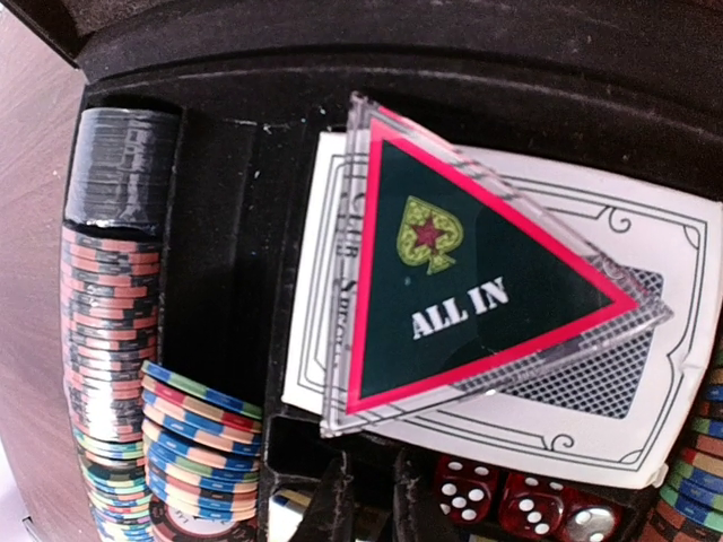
Which side of the card deck seen at (588, 388) is the inner side, facing the chip rows seen at (107, 340), in the image, left or right? Left
The chip rows seen at (107, 340) should sit in the middle of the final image. Adding canvas is not allowed, only trimming: which side, right or left? Right
